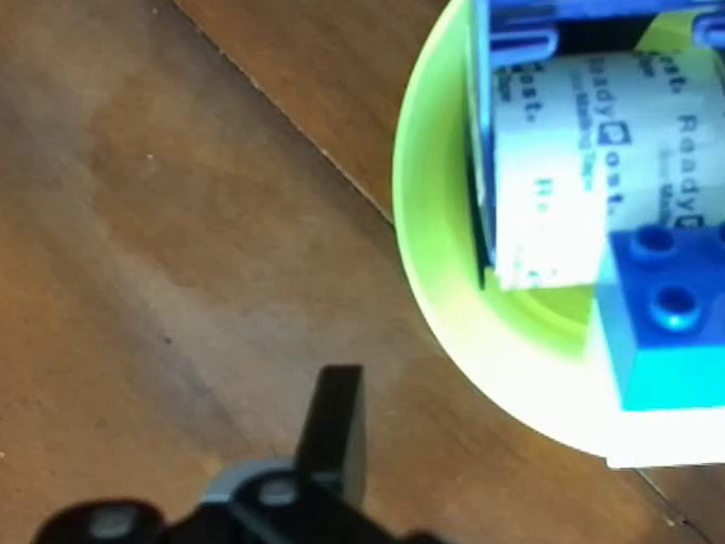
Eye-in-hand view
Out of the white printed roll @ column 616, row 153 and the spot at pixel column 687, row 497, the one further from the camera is the spot at pixel column 687, row 497.
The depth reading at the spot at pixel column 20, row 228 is 24.3 cm.
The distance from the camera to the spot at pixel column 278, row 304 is 24.2 cm.
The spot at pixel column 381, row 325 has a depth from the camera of 24.1 cm.
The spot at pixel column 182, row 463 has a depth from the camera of 24.7 cm.
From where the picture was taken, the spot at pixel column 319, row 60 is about 23.5 cm away.
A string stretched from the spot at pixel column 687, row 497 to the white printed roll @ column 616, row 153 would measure 11.4 cm.
